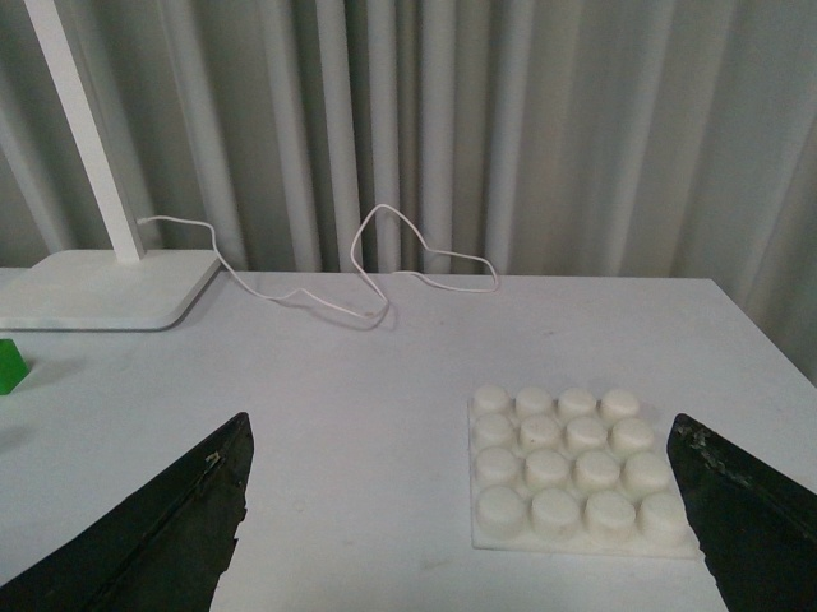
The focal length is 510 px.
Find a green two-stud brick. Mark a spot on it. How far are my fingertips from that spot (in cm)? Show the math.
Where the fingertips would meet: pixel (448, 426), depth ~ 10.0 cm
Green two-stud brick: pixel (13, 366), depth ~ 42.8 cm
Forward = object depth - fingertip depth = 42.8 - 10.0 = 32.8 cm
Right of the fingertips ~ -34.4 cm
Down from the fingertips ~ 2.4 cm
Distance = sqrt(forward**2 + right**2 + down**2) = sqrt(32.8**2 + (-34.4)**2 + 2.4**2) = 47.6 cm
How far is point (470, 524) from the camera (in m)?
0.317
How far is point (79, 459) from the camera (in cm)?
35.2
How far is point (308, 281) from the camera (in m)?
0.595
